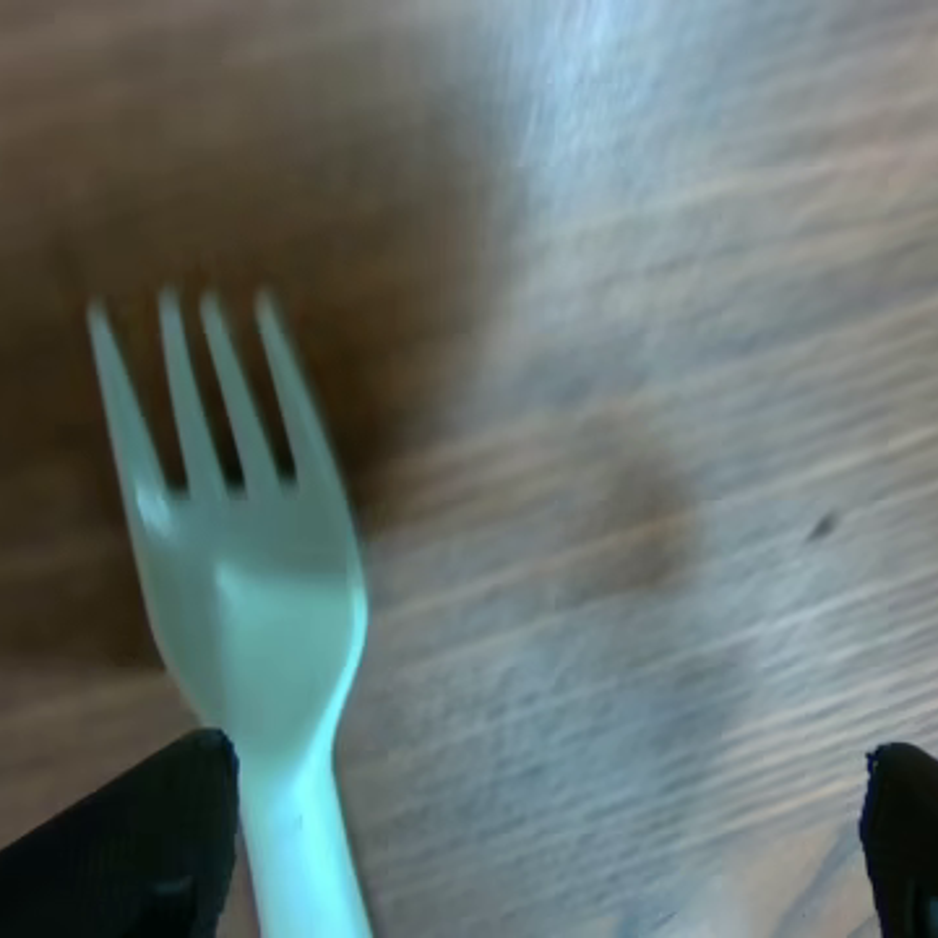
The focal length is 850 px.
In which lateral direction, left or right, does the pale green fork located at <246, 548> sit relative to the gripper? -> left
